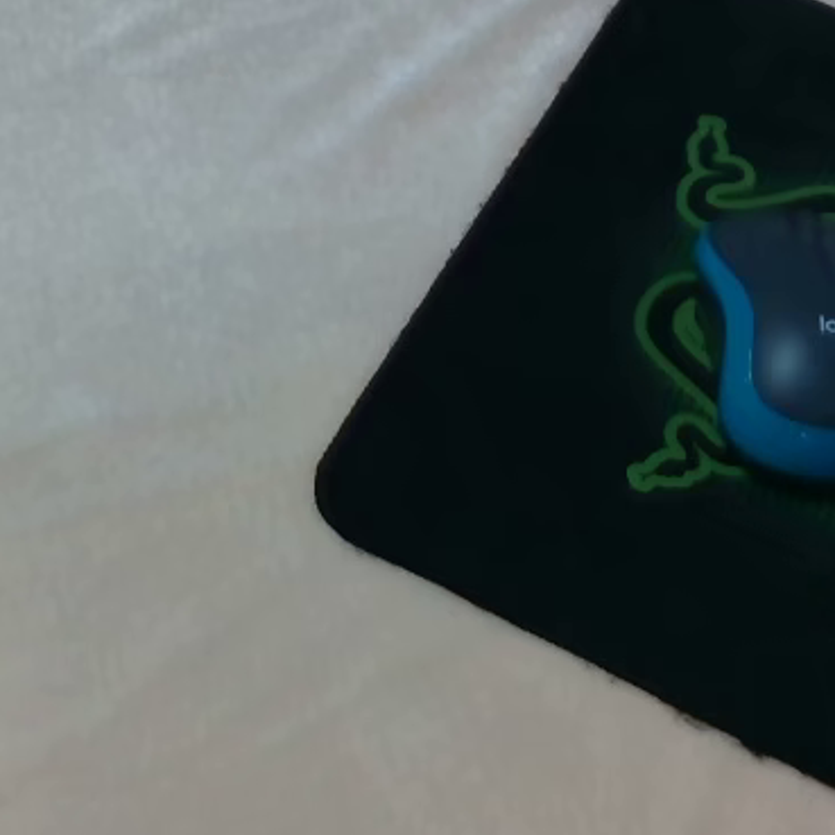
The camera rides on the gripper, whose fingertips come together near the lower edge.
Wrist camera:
Determine how far the end effector tips are from the mouse at pixel (813, 333). (in metres)
Answer:
~0.300 meters
